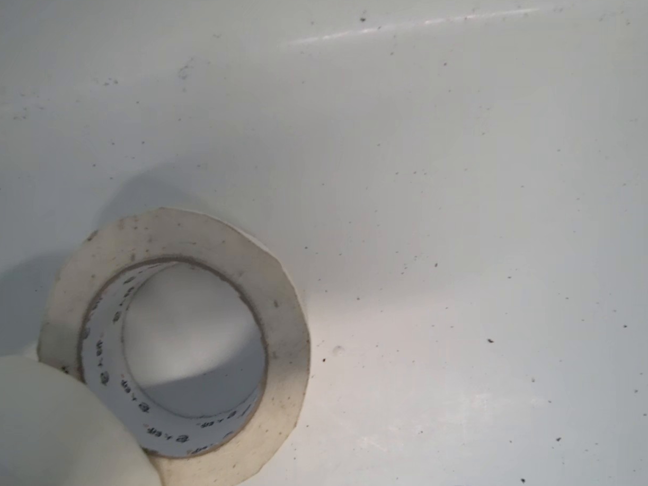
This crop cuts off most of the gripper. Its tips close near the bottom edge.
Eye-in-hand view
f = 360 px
Operator: How far must the arm move sideways so the gripper is aligned with the roll located at x=206, y=452?
Robot: Left: 35mm
Operator: Along the approach vector, what's the offset from the TCP to the roll located at x=206, y=452?
Robot: Approx. 43mm
